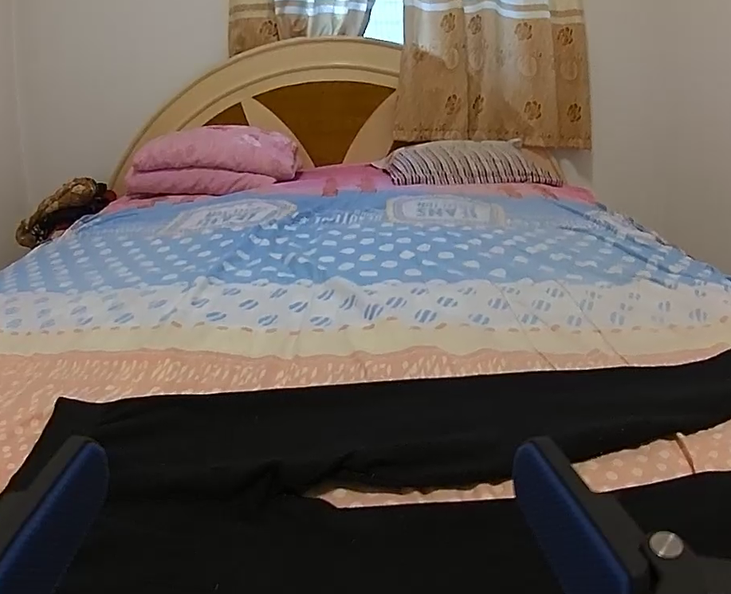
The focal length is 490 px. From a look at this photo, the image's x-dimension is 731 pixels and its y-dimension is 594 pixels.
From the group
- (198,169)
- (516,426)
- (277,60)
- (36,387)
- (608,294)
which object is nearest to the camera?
(516,426)

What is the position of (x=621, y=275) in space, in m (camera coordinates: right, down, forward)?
(0.447, -0.039, 0.767)

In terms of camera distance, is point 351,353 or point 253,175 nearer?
point 351,353

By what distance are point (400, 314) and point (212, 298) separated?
0.280m

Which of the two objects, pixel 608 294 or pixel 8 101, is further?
pixel 8 101

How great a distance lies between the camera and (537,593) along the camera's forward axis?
233mm

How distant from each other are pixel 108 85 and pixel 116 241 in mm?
1347

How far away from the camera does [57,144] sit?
1.986m

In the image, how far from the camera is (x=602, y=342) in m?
0.557

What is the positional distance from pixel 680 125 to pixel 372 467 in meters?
2.429

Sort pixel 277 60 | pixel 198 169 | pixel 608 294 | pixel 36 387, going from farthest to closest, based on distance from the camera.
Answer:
pixel 277 60
pixel 198 169
pixel 608 294
pixel 36 387

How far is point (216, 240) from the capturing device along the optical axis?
39.79 inches

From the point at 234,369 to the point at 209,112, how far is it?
1752mm

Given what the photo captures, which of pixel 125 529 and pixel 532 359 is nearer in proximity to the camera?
pixel 125 529

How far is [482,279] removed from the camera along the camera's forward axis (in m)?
0.763

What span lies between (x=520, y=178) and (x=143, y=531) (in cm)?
168.2

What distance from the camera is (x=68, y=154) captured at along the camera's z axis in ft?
6.575

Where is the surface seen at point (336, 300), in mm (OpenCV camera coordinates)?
(-42, 6, 690)

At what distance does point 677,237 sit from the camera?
213.3 centimetres

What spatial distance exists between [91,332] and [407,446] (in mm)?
483

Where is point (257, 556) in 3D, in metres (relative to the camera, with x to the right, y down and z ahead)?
(-0.061, 0.157, 0.259)

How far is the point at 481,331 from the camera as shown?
23.39 inches

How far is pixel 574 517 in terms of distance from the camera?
3.24 inches
